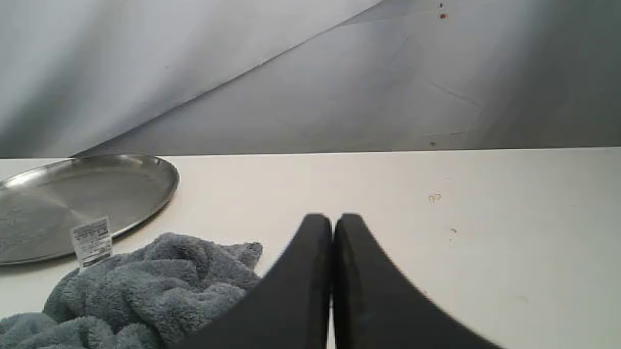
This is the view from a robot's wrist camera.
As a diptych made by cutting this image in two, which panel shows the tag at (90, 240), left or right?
left
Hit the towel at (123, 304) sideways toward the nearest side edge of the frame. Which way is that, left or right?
left
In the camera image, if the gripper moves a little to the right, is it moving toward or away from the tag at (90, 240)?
away from
